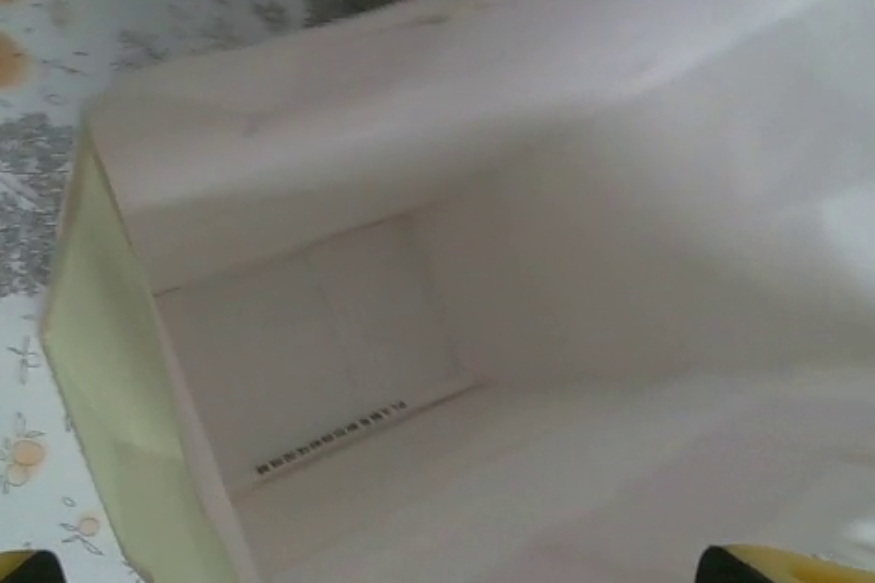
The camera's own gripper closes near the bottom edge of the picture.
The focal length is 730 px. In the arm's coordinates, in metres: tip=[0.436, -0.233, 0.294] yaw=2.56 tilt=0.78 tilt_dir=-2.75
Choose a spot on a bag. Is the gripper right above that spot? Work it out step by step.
Bag: pixel (548, 336)
Spot straight below the gripper: (86, 484)
Offset right in the picture ≈ 0.200 m
Offset up in the picture ≈ 0.068 m
Picture right, in the arm's axes = (cos(yaw), sin(yaw)) = (cos(2.56), sin(2.56)) = (-0.836, 0.549)
Picture up, in the arm's axes = (-sin(yaw), cos(yaw)) = (-0.549, -0.836)
Move = offset right × picture right + offset up × picture up = 0.200 × (-0.836, 0.549) + 0.068 × (-0.549, -0.836) = (-0.205, 0.053) m
New position = tip + move = (0.436, -0.233) + (-0.205, 0.053) = (0.231, -0.180) m
Length of the move = √((-0.205)² + 0.053²) = 0.212 m
Lined up (within 0.02 m)? 0.212 ≥ 0.02, so no
